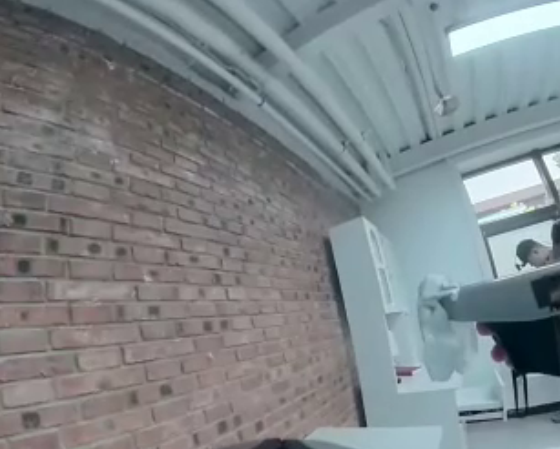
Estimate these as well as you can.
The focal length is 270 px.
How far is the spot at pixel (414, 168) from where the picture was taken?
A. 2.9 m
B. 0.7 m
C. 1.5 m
A.
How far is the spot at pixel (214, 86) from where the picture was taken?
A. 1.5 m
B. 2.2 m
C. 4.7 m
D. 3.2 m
A.
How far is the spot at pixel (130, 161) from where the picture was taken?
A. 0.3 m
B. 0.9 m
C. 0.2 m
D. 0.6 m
B.
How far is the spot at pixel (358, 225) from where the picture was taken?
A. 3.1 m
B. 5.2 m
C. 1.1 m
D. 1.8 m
D.
